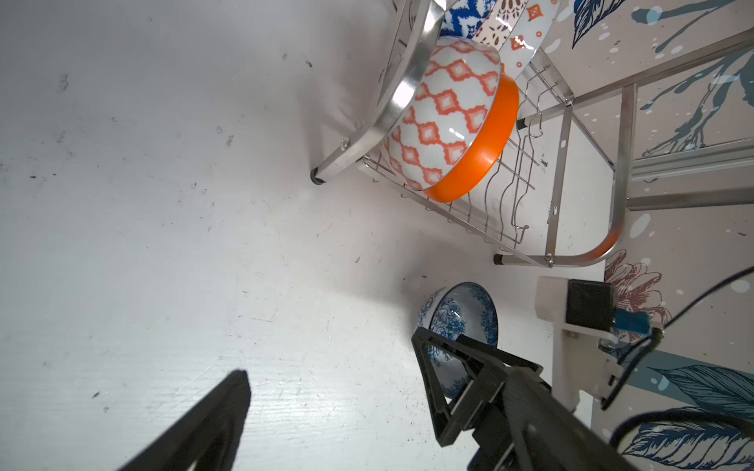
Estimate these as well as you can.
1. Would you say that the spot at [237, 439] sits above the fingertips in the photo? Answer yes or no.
No.
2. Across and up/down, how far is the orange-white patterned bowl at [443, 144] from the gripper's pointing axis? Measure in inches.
The sideways and vertical offset from the gripper's axis to the orange-white patterned bowl at [443, 144] is 1.9in right and 2.2in up.
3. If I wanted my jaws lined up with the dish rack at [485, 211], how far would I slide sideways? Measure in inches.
Roughly 6.8in right for the dish rack at [485, 211].
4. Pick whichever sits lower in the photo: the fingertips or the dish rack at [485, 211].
The fingertips are lower in the photo.
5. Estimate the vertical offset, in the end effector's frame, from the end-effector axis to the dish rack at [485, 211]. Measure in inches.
For the arm to point straight at the dish rack at [485, 211], its up/down shift in the tool frame is 2.9in down.
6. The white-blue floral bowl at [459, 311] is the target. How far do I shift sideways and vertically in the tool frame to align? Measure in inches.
To center the white-blue floral bowl at [459, 311] on the tool axis, the gripper moves 4.2in right and 5.7in down.
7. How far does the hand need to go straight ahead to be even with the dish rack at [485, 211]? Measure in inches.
The dish rack at [485, 211]: 12.3in.
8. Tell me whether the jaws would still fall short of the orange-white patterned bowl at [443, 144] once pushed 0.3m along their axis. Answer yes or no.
No.
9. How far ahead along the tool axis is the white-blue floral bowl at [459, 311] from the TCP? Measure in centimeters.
Roughly 18.9cm.
